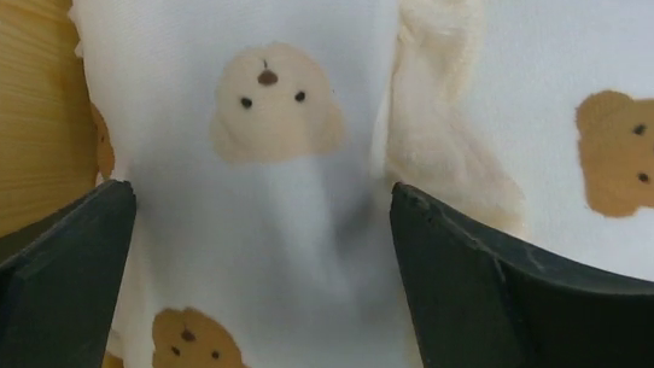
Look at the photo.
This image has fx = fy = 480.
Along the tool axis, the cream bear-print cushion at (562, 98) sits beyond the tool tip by 2.2 centimetres.
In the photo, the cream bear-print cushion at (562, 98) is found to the right of the gripper.
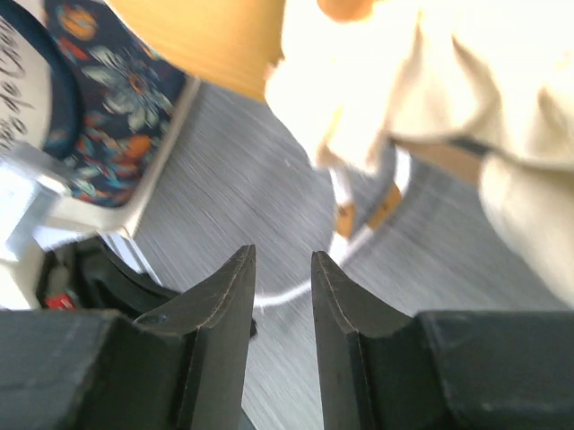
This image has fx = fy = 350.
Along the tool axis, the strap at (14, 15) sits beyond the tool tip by 17.8 centimetres.
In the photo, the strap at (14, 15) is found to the left of the gripper.
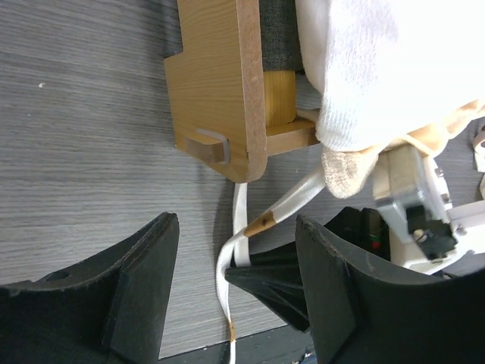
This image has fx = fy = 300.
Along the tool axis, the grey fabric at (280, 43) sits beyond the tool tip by 6.6 centimetres.
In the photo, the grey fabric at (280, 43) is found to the right of the gripper.
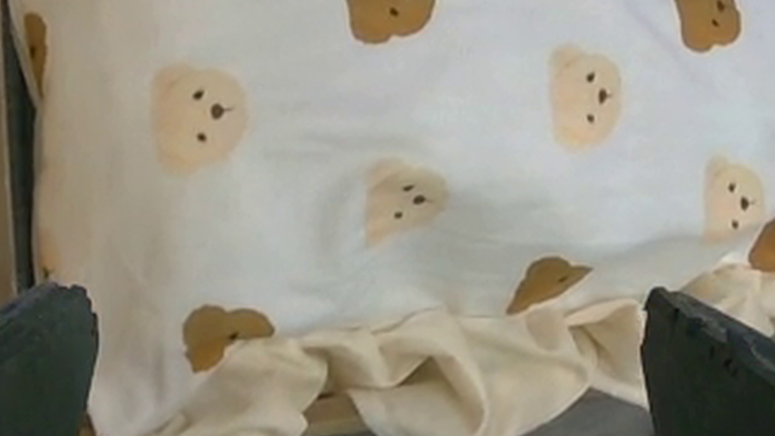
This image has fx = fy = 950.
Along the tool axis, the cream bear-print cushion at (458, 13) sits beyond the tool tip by 18.9 centimetres.
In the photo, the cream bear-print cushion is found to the right of the gripper.
